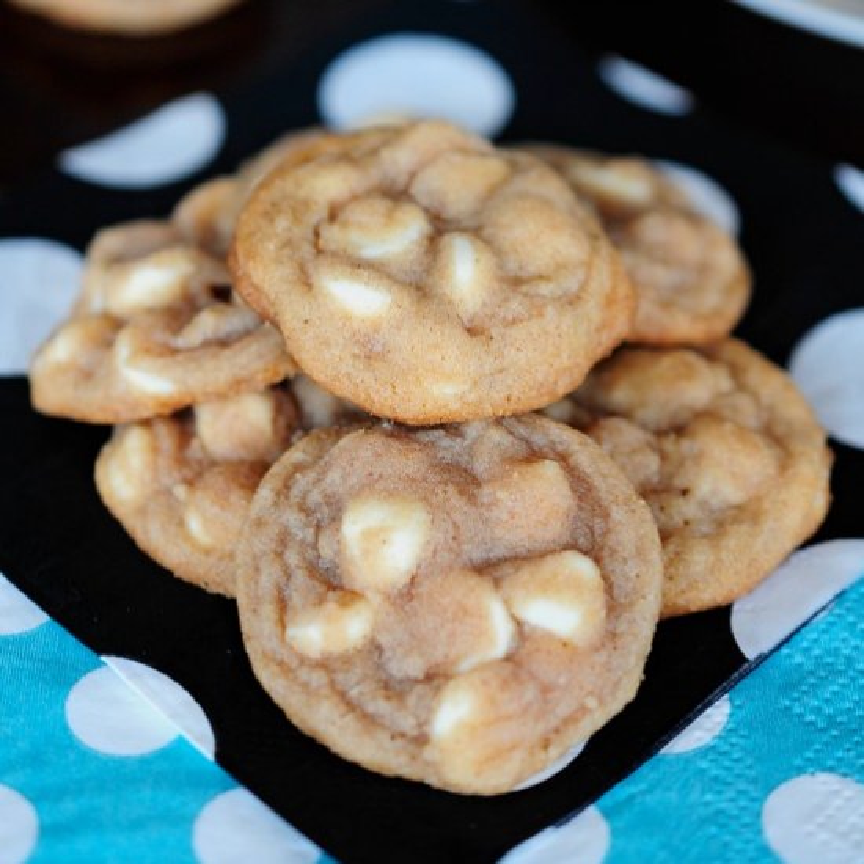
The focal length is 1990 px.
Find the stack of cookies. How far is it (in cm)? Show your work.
Pixel: (428, 431)
Opposite edges: (76, 311), (805, 538)
Size in pixels = sqrt((805 - 76)^2 + (538 - 311)^2) = 764 px
True size ≈ 12.1 cm
Distance = focal length * true size / size in pixels = 1990 * 12.1 / 764 = 31.5 cm
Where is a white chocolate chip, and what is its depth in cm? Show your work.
Pixel: (376, 228)
Opposite edges: (321, 236), (428, 222)
Size in pixels = sqrt((428 - 321)^2 + (236 - 222)^2) = 108 px
True size ≈ 1.7 cm
Distance = focal length * true size / size in pixels = 1990 * 1.7 / 108 = 31.3 cm
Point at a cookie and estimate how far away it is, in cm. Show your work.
Pixel: (448, 594)
Opposite edges: (237, 588), (658, 604)
Size in pixels = sqrt((658 - 237)^2 + (604 - 588)^2) = 421 px
True size ≈ 6.3 cm
Distance = focal length * true size / size in pixels = 1990 * 6.3 / 421 = 29.8 cm
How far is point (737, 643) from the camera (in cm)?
31.7
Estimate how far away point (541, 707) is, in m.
0.292
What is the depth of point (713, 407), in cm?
34.0
